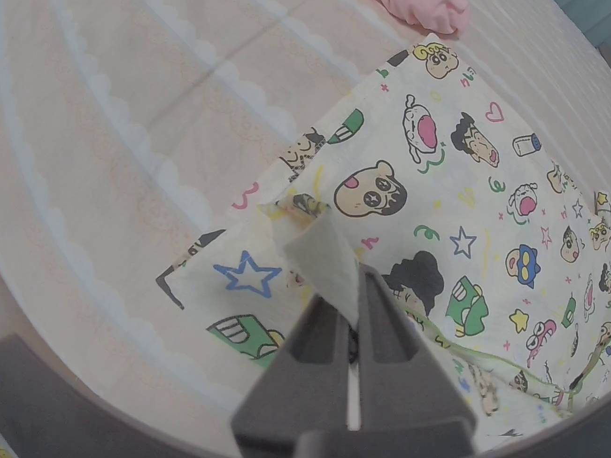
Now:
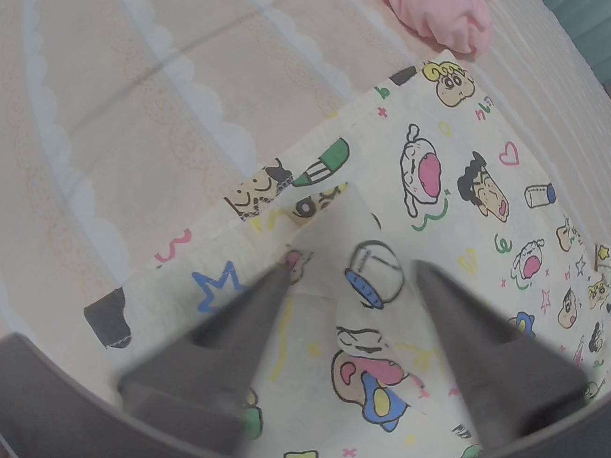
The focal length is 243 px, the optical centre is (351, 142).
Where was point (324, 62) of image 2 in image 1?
[335, 54]
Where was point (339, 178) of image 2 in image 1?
[359, 137]
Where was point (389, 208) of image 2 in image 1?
[398, 157]
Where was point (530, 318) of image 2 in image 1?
[533, 251]
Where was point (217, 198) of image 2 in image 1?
[273, 159]
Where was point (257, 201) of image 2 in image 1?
[302, 158]
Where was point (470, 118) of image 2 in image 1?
[456, 86]
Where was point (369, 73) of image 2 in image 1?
[371, 59]
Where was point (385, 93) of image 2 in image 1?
[385, 73]
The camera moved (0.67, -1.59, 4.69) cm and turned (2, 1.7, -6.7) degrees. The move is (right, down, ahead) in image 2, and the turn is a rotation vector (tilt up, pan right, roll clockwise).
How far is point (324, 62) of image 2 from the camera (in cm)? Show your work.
In image 1: (335, 54)
Lens distortion: small
Corrected for the turn = (335, 54) rotated by (-2, -1.7, 6.7) degrees = (338, 62)
Shift in x = 338 − 324 = 14 px
Pixels from centre = 338 − 351 = -13 px
Depth = (focal length × move right − pixels from centre × move ahead) / shift = (243 × 0.67 − (-13) × 4.69) / 14 = (162.81 − (-60.97)) / 14 = 223.78 / 14 = 16.0 cm
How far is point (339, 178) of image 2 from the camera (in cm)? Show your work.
In image 1: (359, 137)
Lens distortion: small
Corrected for the turn = (359, 137) rotated by (-2, -1.7, 6.7) degrees = (352, 146)
Shift in y = 146 − 178 = -32 px
Pixels from centre = 146 − 142 = 4 px
Depth = (focal length × move down − pixels from centre × move ahead) / shift = (243 × (-1.59) − 4 × 4.69) / (-32) = (-386.37 − 18.76) / (-32) = -405.13 / (-32) = 12.7 cm
